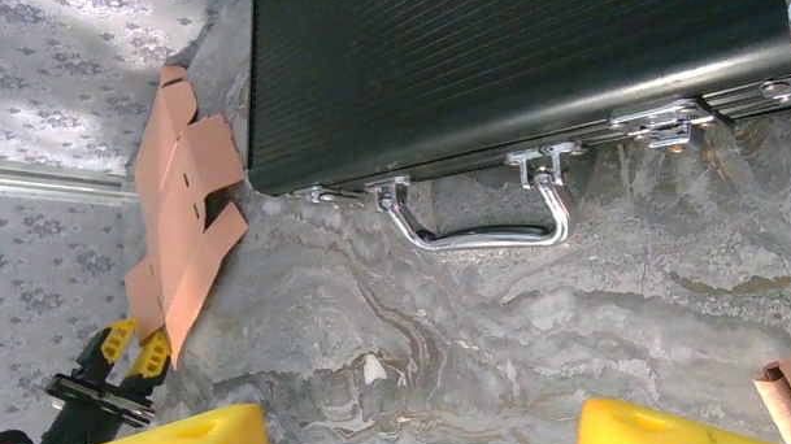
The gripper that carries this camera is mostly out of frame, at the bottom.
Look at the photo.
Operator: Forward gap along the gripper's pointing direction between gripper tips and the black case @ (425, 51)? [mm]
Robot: about 145 mm
